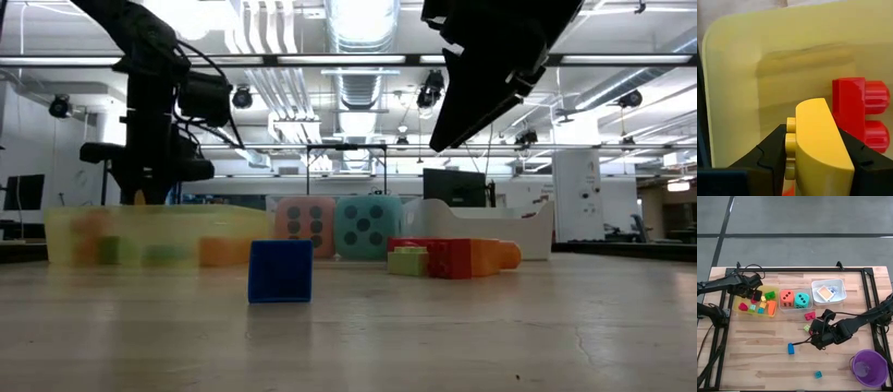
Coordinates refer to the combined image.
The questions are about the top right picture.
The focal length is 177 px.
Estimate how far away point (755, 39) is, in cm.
17.1
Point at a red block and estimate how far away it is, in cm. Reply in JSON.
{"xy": [863, 111], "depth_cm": 12.6}
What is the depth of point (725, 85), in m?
0.182
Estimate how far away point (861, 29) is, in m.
0.150
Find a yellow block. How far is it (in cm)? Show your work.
Pixel: (818, 136)
Edges: (785, 147), (845, 147)
Apparent size = 845 - 785 = 60 px
Physical size: about 2.6 cm
Distance from the camera = focal length * physical size / apparent size = 177 * 2.6 / 60 = 7.7 cm
